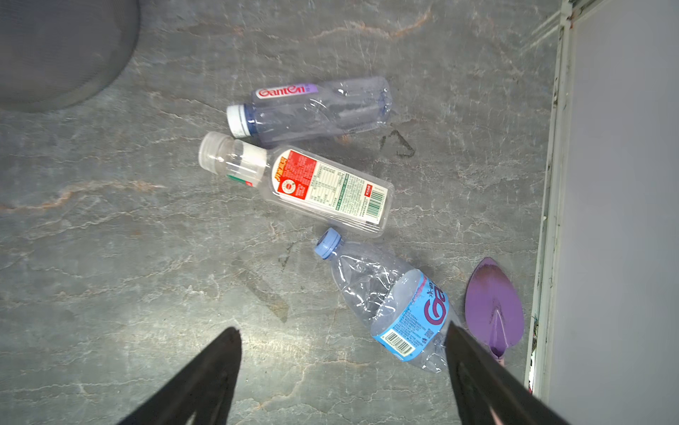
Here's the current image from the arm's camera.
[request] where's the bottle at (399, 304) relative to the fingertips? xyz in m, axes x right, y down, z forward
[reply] (0.062, 0.050, 0.162)
